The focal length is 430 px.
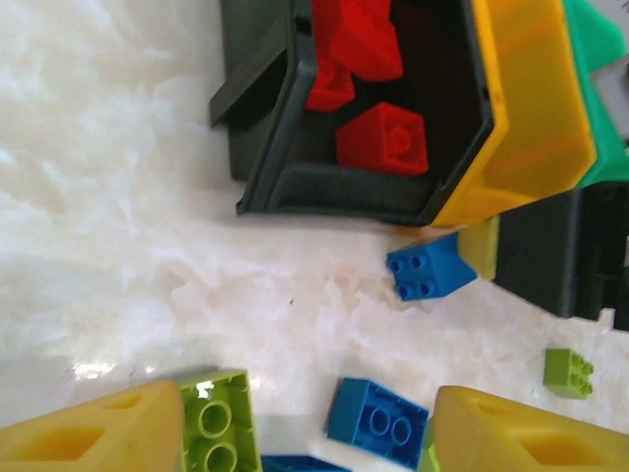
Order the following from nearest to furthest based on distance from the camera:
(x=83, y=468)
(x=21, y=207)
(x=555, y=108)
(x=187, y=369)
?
1. (x=83, y=468)
2. (x=21, y=207)
3. (x=187, y=369)
4. (x=555, y=108)

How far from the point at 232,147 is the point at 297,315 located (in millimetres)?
91

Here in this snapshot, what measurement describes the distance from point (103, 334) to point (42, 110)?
0.304 feet

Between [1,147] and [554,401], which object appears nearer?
[1,147]

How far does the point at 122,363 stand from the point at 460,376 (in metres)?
0.216

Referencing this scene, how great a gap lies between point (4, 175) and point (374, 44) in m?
0.185

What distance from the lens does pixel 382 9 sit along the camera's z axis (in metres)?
0.253

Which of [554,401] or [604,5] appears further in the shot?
[604,5]

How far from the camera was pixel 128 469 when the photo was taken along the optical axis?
0.066 m

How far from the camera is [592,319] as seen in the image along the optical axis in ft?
0.630

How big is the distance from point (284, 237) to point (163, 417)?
14.8 cm

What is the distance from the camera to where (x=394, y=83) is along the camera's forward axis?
27.1 cm

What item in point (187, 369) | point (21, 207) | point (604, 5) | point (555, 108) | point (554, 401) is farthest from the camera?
point (604, 5)

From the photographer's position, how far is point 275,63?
16.2 centimetres

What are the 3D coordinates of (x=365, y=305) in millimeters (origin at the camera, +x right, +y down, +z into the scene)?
(29, 40, 248)

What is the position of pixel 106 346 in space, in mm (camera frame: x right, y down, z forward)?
(-82, 43, 164)

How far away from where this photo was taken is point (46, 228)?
0.160 m

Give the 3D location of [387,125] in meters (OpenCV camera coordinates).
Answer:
(0.039, -0.059, 0.232)

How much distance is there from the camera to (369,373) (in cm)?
23.9

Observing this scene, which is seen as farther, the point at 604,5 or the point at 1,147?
the point at 604,5

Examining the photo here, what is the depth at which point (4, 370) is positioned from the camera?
0.143 meters

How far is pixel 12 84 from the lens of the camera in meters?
0.164

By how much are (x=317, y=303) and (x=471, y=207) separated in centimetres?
11.0
